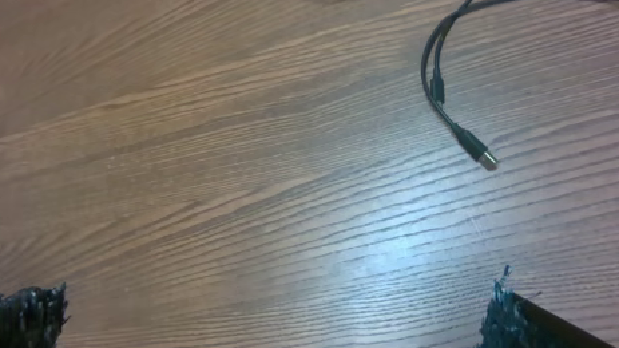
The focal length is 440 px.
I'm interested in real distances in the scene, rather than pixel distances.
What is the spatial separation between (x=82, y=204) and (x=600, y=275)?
1.726 feet

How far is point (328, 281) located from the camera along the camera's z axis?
402mm

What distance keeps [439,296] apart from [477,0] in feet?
0.939

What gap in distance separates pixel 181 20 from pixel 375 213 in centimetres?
36.0

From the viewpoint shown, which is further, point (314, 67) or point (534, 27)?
point (314, 67)

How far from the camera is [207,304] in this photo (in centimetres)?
43.0

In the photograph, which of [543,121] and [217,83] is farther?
[217,83]

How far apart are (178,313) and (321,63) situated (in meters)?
0.300

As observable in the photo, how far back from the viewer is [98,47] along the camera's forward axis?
0.587 metres

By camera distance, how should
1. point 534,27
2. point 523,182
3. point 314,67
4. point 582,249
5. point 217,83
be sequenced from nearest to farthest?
point 582,249 → point 523,182 → point 534,27 → point 314,67 → point 217,83

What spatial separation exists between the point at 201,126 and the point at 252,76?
82 millimetres

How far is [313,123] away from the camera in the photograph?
1.478 ft

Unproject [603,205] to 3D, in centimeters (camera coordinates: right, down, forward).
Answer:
(22.8, 2.4, 35.6)

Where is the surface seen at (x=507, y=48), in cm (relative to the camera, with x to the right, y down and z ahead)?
(18.3, -11.7, 41.2)

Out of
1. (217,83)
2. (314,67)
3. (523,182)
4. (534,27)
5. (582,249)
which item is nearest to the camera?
(582,249)

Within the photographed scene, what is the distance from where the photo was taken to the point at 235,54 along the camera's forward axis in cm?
50.7

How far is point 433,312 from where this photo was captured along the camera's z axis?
37.0 cm

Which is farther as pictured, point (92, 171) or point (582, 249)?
point (92, 171)

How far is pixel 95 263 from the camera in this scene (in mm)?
484

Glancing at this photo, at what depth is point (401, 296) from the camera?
381mm

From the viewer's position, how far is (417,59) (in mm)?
436

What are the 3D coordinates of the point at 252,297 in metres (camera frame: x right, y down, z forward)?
(-0.056, 0.118, 0.419)

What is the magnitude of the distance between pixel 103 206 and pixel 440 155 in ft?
1.252
